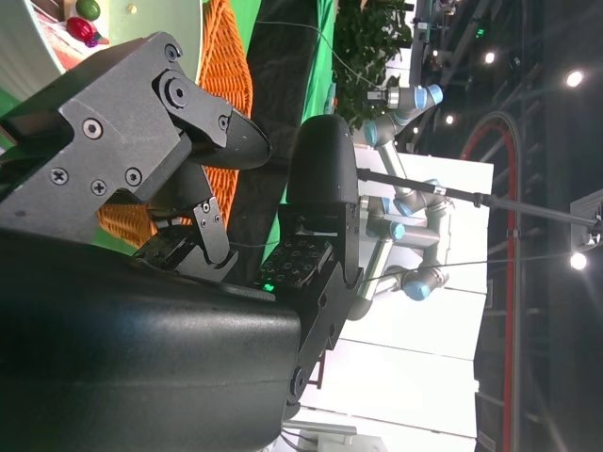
Q: How far is the surface at [381, 54] away from the surface at [435, 39]? Roughly is fine. Reply in plain English.
A: distance from the surface at [381, 54] to the surface at [435, 39] is roughly 7 feet
Q: From where this photo was taken, how far away is the surface at [435, 39]? Roughly is fine. Reply in plain English.
A: Looking through the camera, the surface at [435, 39] is about 19 feet away.
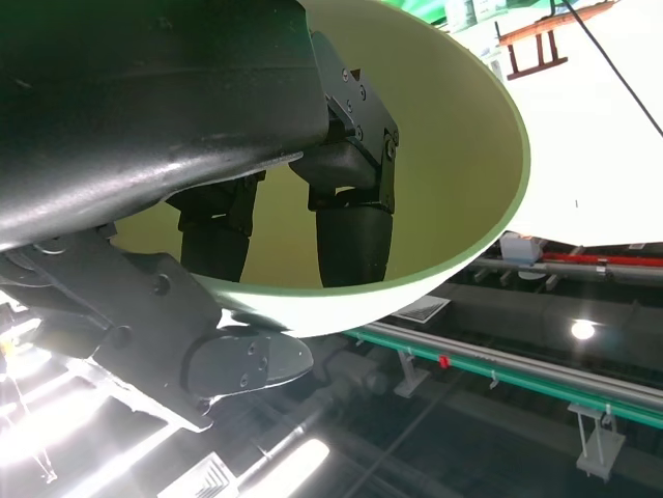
Q: How far is the surface at [450, 391] away from the surface at [423, 461]? Roughly is fine. Reply in plain English.
A: distance from the surface at [450, 391] to the surface at [423, 461] is roughly 2 feet
Q: From where this photo was taken, how far away is the surface at [556, 461]? Roughly is fine. Reply in plain English.
A: Looking through the camera, the surface at [556, 461] is about 9 feet away.
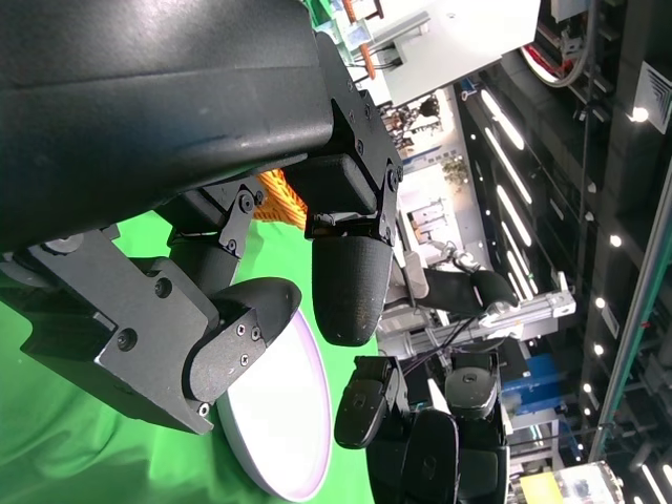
Q: How far is the surface at [627, 127] away from the surface at [146, 344]? Roughly is fine. Reply in plain English.
A: distance from the surface at [627, 127] to the surface at [146, 344] is roughly 15 feet
Q: From where this photo was taken, how far away is the surface at [627, 127]? Roughly is fine. Reply in plain English.
A: Looking through the camera, the surface at [627, 127] is about 12 feet away.
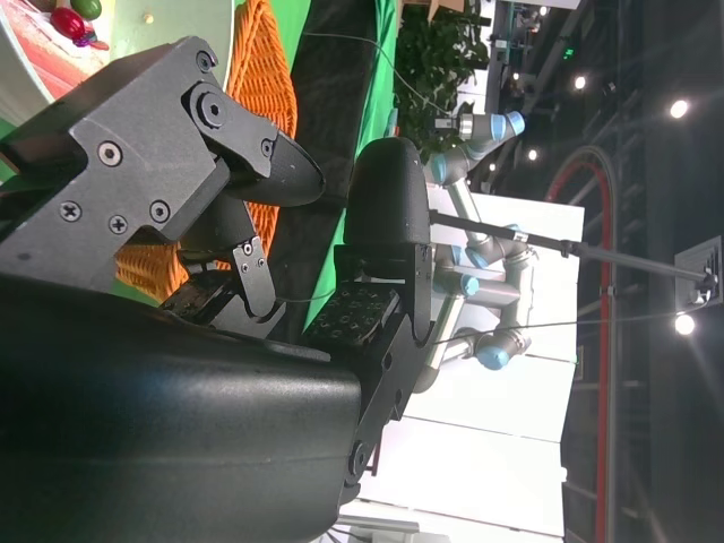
Q: How far is the surface at [639, 166] away from the surface at [673, 363]? Roughly is fine. Reply in plain English.
A: distance from the surface at [639, 166] to the surface at [673, 363] is roughly 7 feet
Q: From where this photo was taken, how far away is the surface at [662, 389]? Roughly is fine. Reply in plain English.
A: Looking through the camera, the surface at [662, 389] is about 11 feet away.
